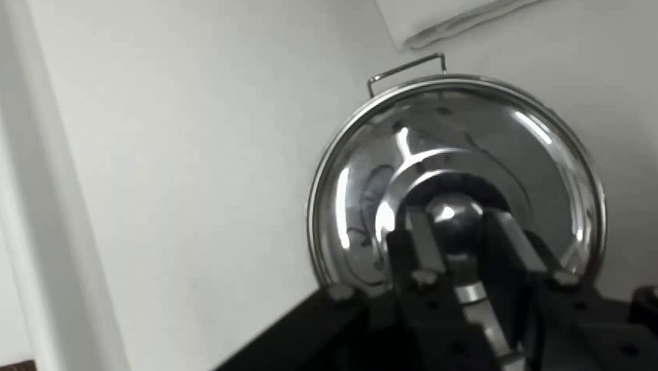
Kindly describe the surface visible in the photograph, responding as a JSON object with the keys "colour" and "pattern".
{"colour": "white or pale grey", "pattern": "plain"}
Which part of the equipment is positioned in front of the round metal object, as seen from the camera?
The dark gripper
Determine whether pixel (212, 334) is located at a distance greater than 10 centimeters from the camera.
Yes.
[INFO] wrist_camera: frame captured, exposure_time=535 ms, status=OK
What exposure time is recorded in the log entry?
535 ms
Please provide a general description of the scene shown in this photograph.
A round, shiny metal object with a wire handle at its rim rests on a plain, pale surface. A dark gripper extends into the view from the bottom edge and overlaps part of the object. A white item with a folded-looking edge is partly visible at the top.
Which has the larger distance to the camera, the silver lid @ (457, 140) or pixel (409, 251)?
The silver lid @ (457, 140).
